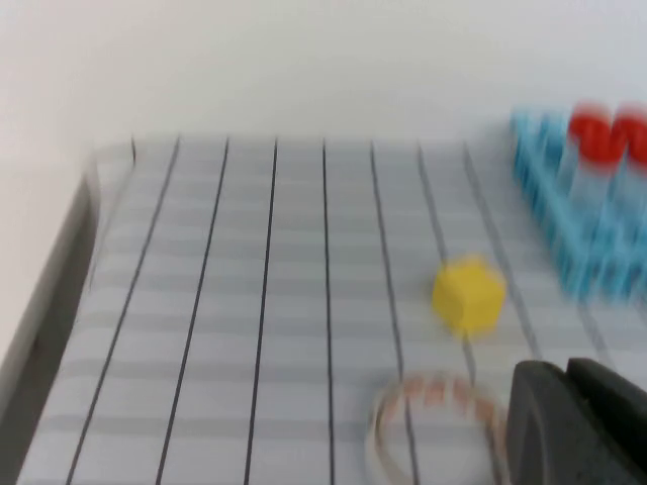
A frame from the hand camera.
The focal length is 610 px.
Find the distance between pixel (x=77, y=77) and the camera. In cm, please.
62.0 centimetres
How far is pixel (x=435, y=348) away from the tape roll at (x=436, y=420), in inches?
2.6 inches
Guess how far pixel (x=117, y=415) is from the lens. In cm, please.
39.6 centimetres
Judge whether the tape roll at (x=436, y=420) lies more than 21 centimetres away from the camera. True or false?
True
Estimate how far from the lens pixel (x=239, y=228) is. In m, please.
0.562 metres
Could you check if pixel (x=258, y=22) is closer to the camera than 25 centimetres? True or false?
False
